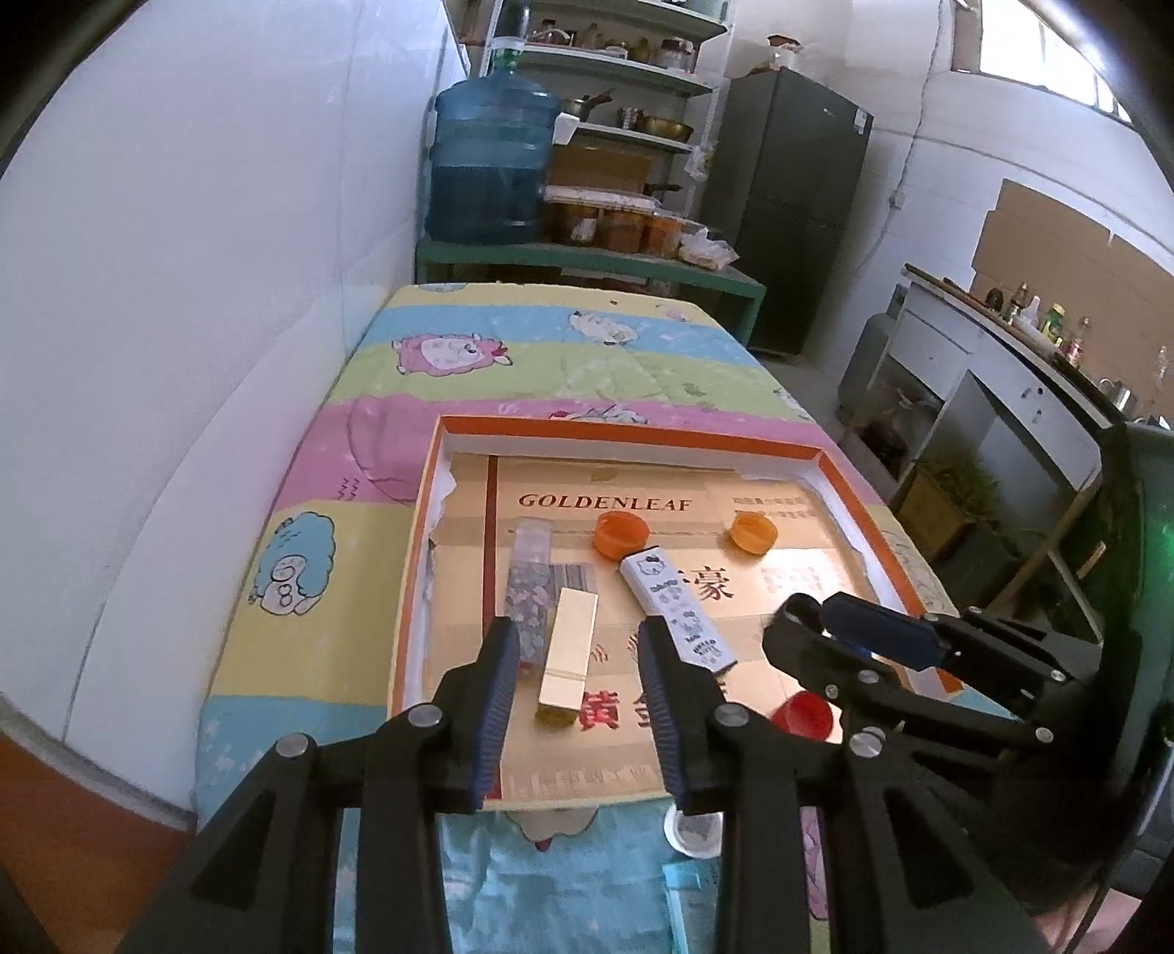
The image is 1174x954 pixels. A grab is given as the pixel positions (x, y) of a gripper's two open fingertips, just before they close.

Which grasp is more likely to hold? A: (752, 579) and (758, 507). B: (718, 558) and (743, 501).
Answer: A

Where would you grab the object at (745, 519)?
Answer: [[717, 518], [784, 557]]

